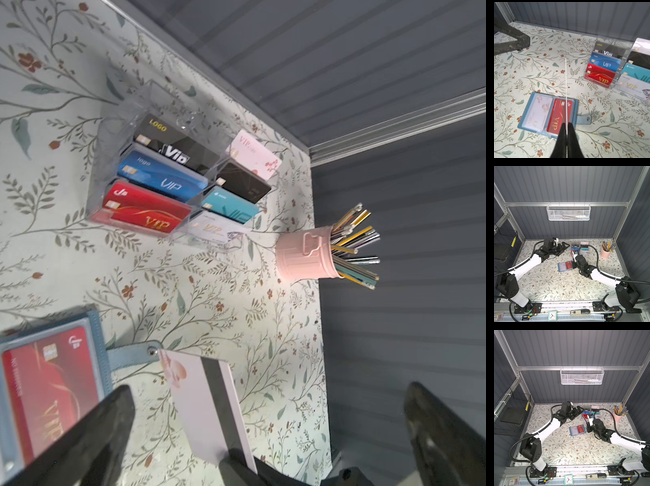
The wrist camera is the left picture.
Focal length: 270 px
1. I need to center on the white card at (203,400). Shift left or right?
Left.
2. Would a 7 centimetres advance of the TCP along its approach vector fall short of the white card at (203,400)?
No.
